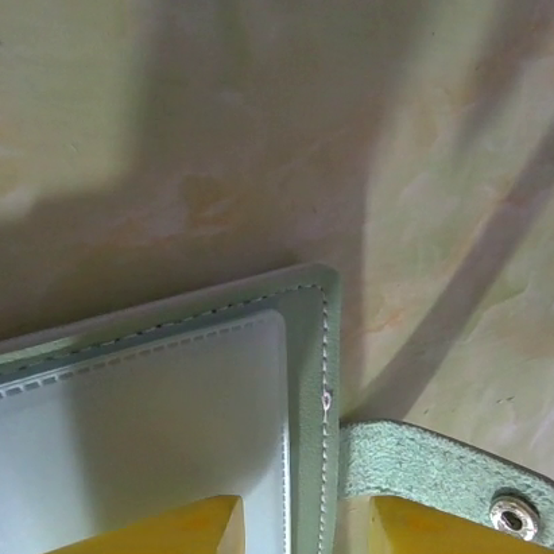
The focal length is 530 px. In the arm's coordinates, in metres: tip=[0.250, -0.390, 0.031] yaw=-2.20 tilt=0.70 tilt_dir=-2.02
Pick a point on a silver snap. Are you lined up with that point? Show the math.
Silver snap: pixel (515, 512)
Where the gripper would land if it went straight down: (277, 465)
Gap right in the picture ~ 0.040 m
Gap up in the picture ~ -0.014 m
Picture right, in the arm's axes = (cos(yaw), sin(yaw)) = (cos(-2.20), sin(-2.20)) = (-0.589, -0.808)
Picture up, in the arm's axes = (-sin(yaw), cos(yaw)) = (0.808, -0.589)
Move = gap right * picture right + gap up * picture up = 0.040 * (-0.589, -0.808) + (-0.014) * (0.808, -0.589) = (-0.035, -0.024) m
Target = tip + move = (0.250, -0.390) + (-0.035, -0.024) = (0.215, -0.414) m
Length of the move = sqrt((-0.035)**2 + (-0.024)**2) = 0.042 m
Lined up (within 0.02 m)? 0.042 >= 0.02, so no
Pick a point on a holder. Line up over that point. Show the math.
Holder: pixel (139, 391)
Where the gripper would land if it went straight down: (277, 465)
Gap right in the picture ~ -0.025 m
Gap up in the picture ~ 0.025 m
Picture right, in the arm's axes = (cos(yaw), sin(yaw)) = (cos(-2.20), sin(-2.20)) = (-0.589, -0.808)
Picture up, in the arm's axes = (-sin(yaw), cos(yaw)) = (0.808, -0.589)
Move = gap right * picture right + gap up * picture up = -0.025 * (-0.589, -0.808) + 0.025 * (0.808, -0.589) = (0.035, 0.005) m
Target = tip + move = (0.250, -0.390) + (0.035, 0.005) = (0.285, -0.385) m
Length of the move = sqrt(0.035**2 + 0.005**2) = 0.035 m
Lined up to begin with (within 0.02 m)? 0.035 >= 0.02, so no
